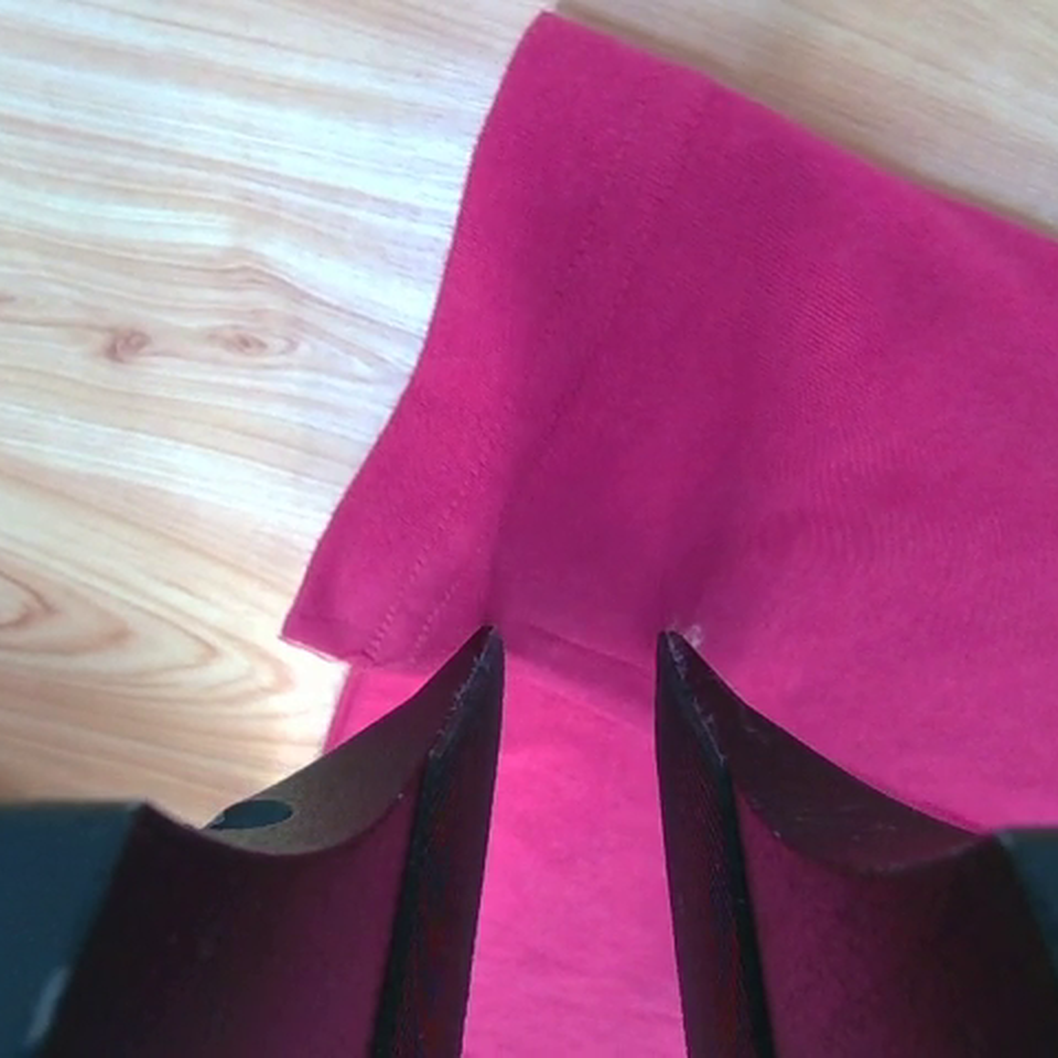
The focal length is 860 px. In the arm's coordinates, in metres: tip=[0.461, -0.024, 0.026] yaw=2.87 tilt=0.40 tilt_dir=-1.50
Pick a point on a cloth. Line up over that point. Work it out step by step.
Cloth: at (757, 397)
Going straight down, the gripper lands at: (583, 630)
Error right in the image ≈ 0.026 m
Error up in the image ≈ 0.046 m
Image right, in the arm's axes = (cos(yaw), sin(yaw)) = (cos(2.87), sin(2.87)) = (-0.963, 0.268)
Image up, in the arm's axes = (-sin(yaw), cos(yaw)) = (-0.268, -0.963)
Move = error right * image right + error up * image up = 0.026 * (-0.963, 0.268) + 0.046 * (-0.268, -0.963) = (-0.037, -0.037) m
Target = tip + move = (0.461, -0.024) + (-0.037, -0.037) = (0.424, -0.061) m
Length of the move = sqrt((-0.037)^2 + (-0.037)^2) = 0.052 m
Lined up before moving (within 0.02 m)? 0.052 >= 0.02, so no
